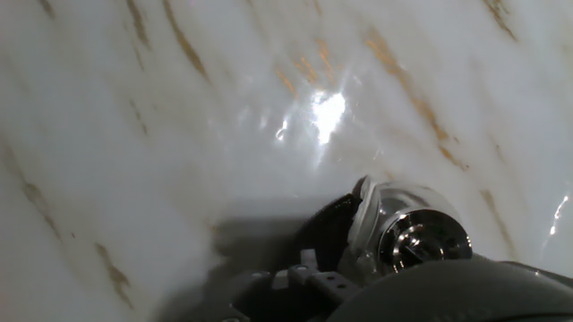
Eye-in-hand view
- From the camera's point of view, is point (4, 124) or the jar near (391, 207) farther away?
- point (4, 124)
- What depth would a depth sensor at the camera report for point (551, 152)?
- 12.4 inches
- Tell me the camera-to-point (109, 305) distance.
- 12.1 inches
